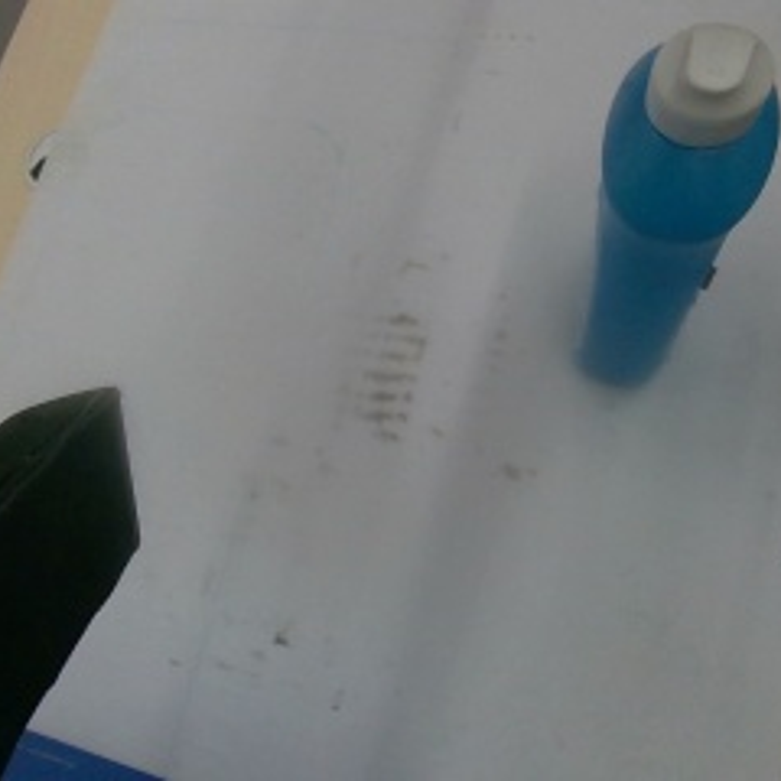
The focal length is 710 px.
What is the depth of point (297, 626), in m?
0.358
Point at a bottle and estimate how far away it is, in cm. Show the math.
Pixel: (694, 128)
Edge pixels: (604, 191), (741, 218)
Span in the image = sqrt((741 - 604)^2 + (218 - 191)^2) = 140 px
True span ≈ 4.2 cm
Distance = focal length * true span / span in the image = 710 * 4.2 / 140 = 21.3 cm
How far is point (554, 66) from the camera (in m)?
0.426
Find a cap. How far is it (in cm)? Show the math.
Pixel: (711, 66)
Edge pixels: (653, 76), (765, 95)
Span in the image = sqrt((765 - 653)^2 + (95 - 76)^2) = 114 px
True span ≈ 3.0 cm
Distance = focal length * true span / span in the image = 710 * 3.0 / 114 = 18.7 cm
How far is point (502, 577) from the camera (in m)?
0.349
